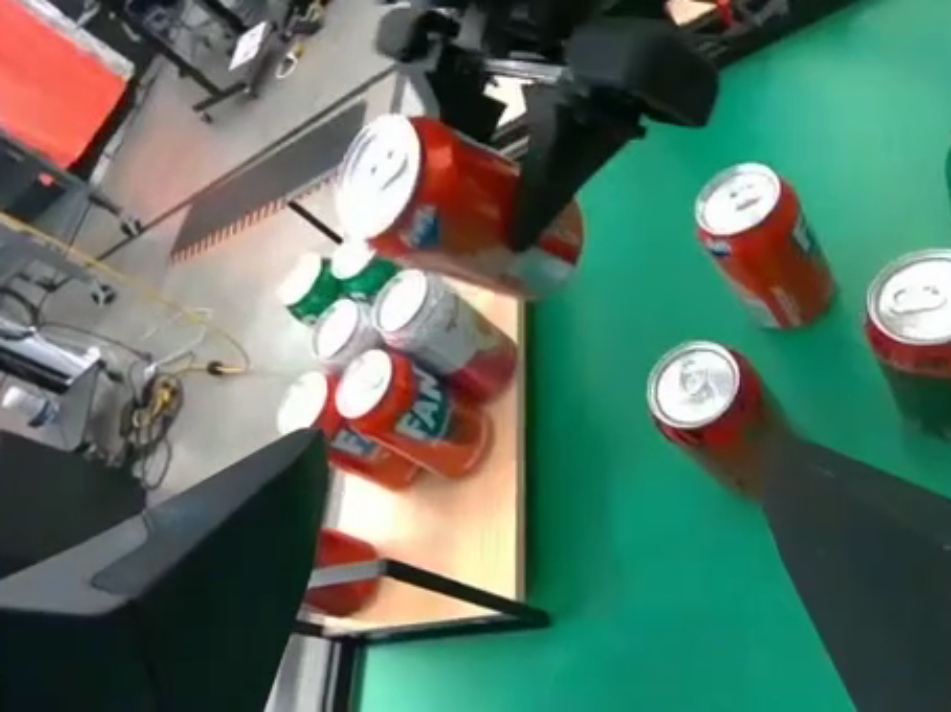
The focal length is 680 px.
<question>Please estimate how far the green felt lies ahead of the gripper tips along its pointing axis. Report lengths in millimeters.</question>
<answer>253 millimetres.</answer>
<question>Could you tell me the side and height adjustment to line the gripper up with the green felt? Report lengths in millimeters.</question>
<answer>120 millimetres to the right and 276 millimetres down.</answer>
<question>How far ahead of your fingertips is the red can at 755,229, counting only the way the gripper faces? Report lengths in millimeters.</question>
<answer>317 millimetres.</answer>
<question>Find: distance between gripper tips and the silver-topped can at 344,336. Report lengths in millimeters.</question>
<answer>446 millimetres.</answer>
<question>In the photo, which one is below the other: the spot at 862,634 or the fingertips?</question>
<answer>The spot at 862,634.</answer>
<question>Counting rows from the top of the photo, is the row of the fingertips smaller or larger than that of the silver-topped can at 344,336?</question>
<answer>Larger.</answer>
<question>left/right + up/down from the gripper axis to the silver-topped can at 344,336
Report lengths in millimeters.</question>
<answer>122 millimetres to the left and 125 millimetres down.</answer>
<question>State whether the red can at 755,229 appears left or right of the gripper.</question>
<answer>Right.</answer>
